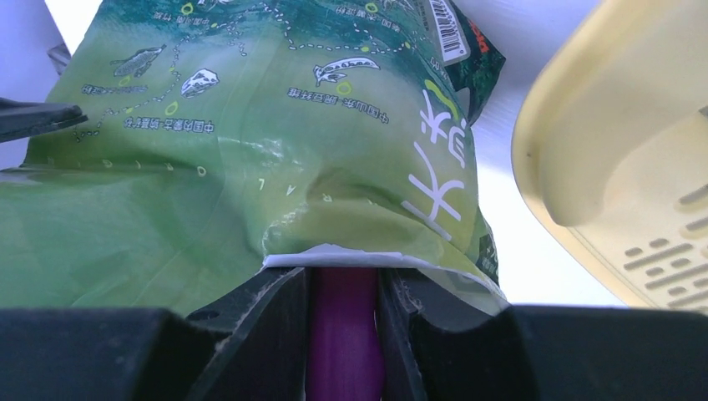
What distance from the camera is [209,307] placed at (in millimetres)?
75

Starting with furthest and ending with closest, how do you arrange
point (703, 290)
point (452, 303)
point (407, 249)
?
point (703, 290) → point (407, 249) → point (452, 303)

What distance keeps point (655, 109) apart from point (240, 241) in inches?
5.54

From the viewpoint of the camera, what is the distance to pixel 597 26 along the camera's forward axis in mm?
128

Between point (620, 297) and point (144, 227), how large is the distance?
0.232 metres

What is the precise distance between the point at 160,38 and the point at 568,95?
6.85 inches

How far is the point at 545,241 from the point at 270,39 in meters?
0.264

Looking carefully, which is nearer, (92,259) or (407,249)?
(407,249)

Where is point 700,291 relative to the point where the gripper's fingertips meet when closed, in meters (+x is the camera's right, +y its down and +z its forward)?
(0.156, 0.022, 0.007)

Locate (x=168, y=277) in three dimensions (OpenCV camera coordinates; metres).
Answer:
(-0.064, 0.028, 0.126)

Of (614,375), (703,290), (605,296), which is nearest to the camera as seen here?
(614,375)

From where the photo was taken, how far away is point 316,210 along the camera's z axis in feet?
0.339

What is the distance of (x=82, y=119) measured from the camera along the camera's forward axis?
14.8cm

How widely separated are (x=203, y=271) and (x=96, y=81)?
0.105 m

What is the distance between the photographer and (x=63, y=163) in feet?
0.495

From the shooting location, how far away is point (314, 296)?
4.04 inches

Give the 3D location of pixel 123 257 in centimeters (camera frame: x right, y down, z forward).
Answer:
(-8.3, 2.1, 13.0)

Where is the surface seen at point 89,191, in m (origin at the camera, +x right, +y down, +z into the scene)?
(-0.103, -0.003, 0.140)

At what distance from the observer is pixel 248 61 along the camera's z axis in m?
0.135

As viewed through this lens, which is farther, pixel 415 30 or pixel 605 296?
pixel 605 296

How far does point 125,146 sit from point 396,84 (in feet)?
0.359

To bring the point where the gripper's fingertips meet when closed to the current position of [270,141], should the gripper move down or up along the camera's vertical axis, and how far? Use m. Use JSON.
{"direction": "up", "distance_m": 0.037}

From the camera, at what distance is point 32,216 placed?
5.23 inches

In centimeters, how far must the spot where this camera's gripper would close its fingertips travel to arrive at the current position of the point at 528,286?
25.8

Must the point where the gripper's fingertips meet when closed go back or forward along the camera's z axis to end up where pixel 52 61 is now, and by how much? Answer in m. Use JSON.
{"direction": "forward", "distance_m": 0.397}

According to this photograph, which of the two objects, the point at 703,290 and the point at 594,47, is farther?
the point at 703,290

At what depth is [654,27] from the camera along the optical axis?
0.363 ft
